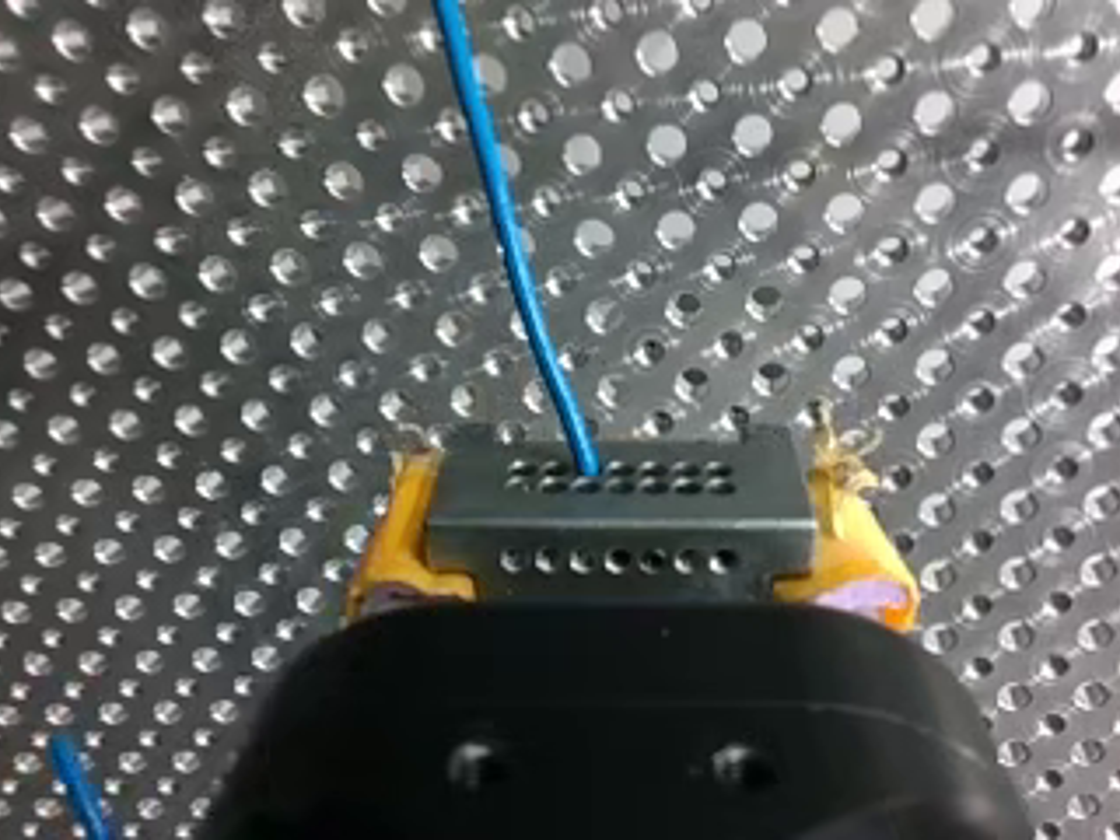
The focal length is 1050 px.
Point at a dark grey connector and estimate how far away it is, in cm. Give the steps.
Position in the image: (614, 509)
Edge pixels: (428, 512), (810, 512)
Apparent size = 810 - 428 = 382 px
Physical size ≈ 4.5 cm
Depth = focal length × physical size / apparent size = 1050 × 4.5 / 382 = 12.4 cm
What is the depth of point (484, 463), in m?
0.132
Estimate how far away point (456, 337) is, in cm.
29.1
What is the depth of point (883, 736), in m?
0.078
